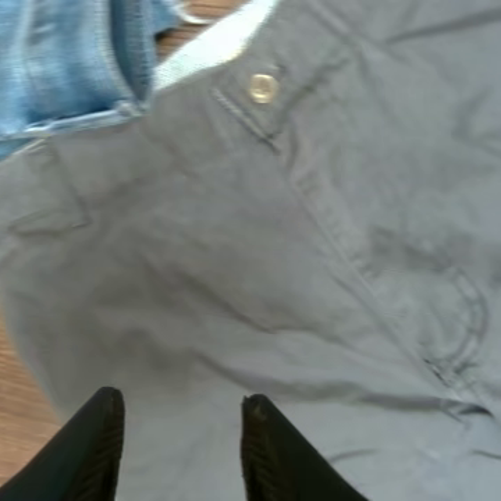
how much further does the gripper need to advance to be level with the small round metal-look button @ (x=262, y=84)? Projected onto the approach axis, the distance from the fingertips to the small round metal-look button @ (x=262, y=84) comes to 19.6 cm.
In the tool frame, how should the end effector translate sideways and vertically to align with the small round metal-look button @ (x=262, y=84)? The sideways and vertical offset from the gripper's axis to the small round metal-look button @ (x=262, y=84) is 4.3 cm to the right and 4.5 cm up.
